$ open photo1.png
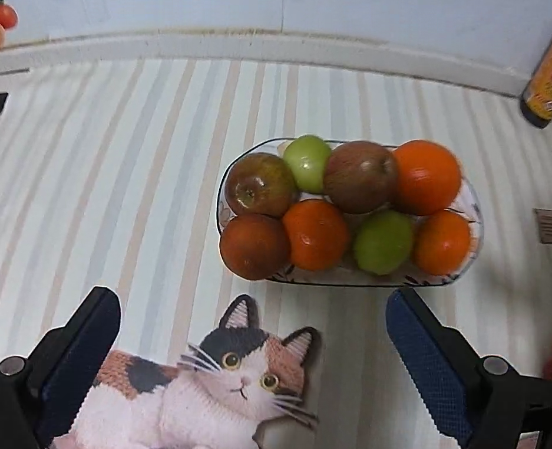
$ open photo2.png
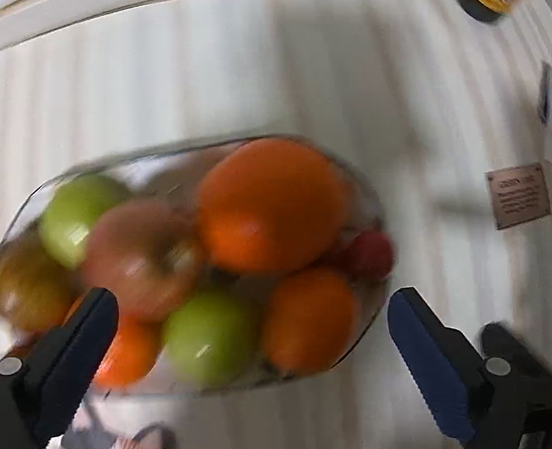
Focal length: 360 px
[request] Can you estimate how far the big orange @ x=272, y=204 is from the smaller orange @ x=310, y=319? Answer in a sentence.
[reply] I get 0.063 m.
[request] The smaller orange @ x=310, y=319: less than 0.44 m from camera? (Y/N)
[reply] Y
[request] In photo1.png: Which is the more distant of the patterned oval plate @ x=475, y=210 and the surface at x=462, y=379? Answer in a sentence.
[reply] The farther one is the patterned oval plate @ x=475, y=210.
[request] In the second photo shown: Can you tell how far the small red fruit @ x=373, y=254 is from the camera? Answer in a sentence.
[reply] The camera is 0.201 m from the small red fruit @ x=373, y=254.
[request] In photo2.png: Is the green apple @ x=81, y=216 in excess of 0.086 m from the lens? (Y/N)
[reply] Y
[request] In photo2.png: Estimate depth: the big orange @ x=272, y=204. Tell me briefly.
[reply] Around 0.172 m.
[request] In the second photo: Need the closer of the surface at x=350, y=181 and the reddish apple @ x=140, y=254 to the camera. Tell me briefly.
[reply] The reddish apple @ x=140, y=254, it seems.
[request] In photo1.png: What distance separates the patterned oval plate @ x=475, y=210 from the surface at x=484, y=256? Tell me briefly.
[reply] Around 0.053 m, point to point.
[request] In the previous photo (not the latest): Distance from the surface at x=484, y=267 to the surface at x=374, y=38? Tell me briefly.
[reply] Roughly 0.321 m in a straight line.
